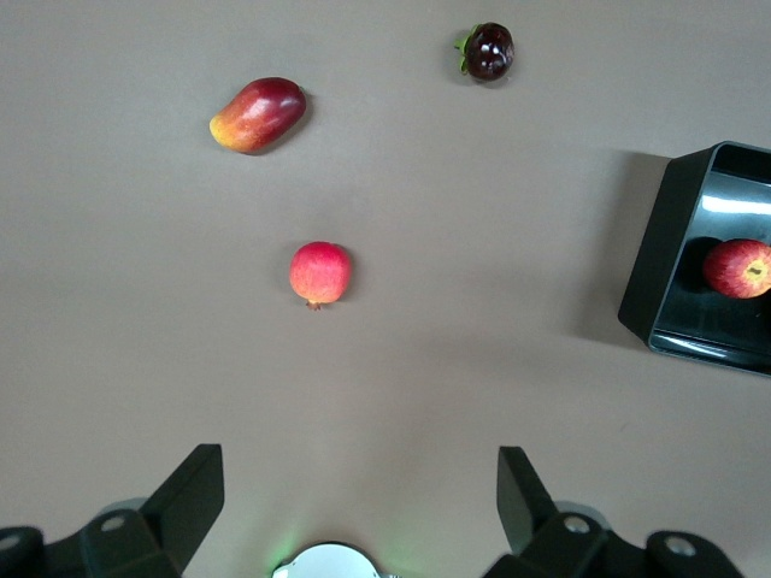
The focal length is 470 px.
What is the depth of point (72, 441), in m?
0.70
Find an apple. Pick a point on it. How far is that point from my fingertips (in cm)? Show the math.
Where the fingertips would meet: at (360, 470), depth ≈ 16.4 cm
Apple: at (737, 269), depth ≈ 55.2 cm
Forward = object depth - fingertip depth = 55.2 - 16.4 = 38.8 cm
Right of the fingertips ≈ 42.6 cm
Down from the fingertips ≈ -9.2 cm
Distance = √(forward² + right² + down²) = √(38.8² + 42.6² + (-9.2)²) = 58.4 cm
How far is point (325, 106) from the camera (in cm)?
59.1
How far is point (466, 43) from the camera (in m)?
0.54
